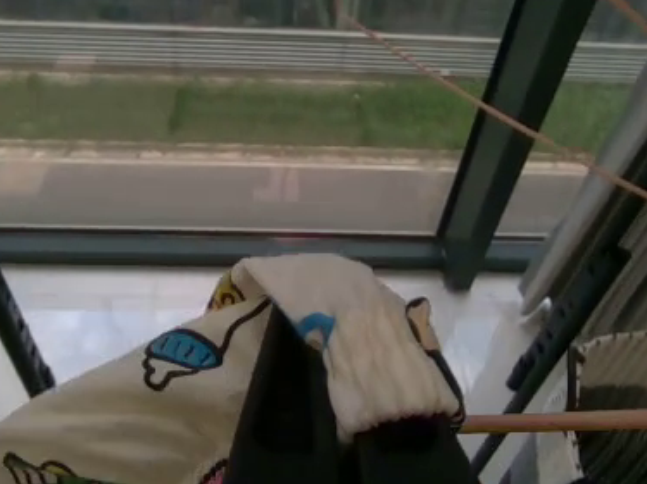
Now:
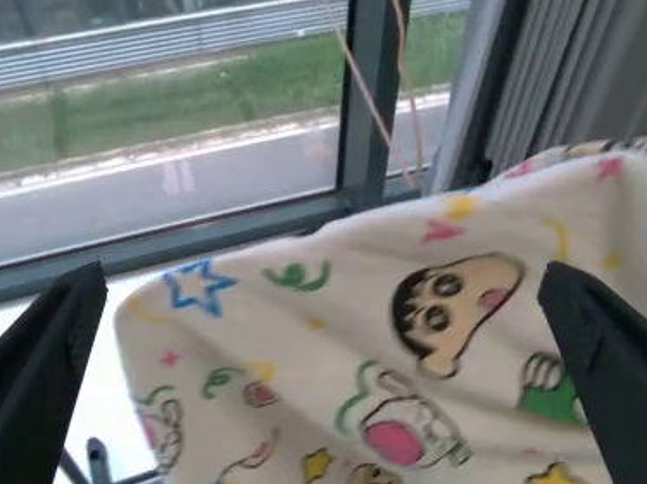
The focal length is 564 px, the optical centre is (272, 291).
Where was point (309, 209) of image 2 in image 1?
[402, 250]
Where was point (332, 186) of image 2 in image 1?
[432, 233]
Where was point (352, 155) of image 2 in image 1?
[463, 207]
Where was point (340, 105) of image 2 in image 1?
[463, 153]
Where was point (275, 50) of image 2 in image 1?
[409, 78]
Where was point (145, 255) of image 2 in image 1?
[222, 255]
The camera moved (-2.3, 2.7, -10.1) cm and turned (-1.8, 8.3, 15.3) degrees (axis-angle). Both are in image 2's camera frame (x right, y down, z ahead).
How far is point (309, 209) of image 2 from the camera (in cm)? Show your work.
Match in image 1: (402, 250)
Lens distortion: small
Corrected for the turn = (402, 250) rotated by (1.8, -8.3, -15.3) degrees = (302, 212)
Disparity in x = 302 - 309 = -7 px, too small to triangulate
Estimated depth ≈ 180.1 cm
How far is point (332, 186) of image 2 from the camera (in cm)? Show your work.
Match in image 1: (432, 233)
Lens distortion: small
Corrected for the turn = (432, 233) rotated by (1.8, -8.3, -15.3) degrees = (326, 188)
Disparity in x = 326 - 332 = -6 px, too small to triangulate
Estimated depth ≈ 185.5 cm
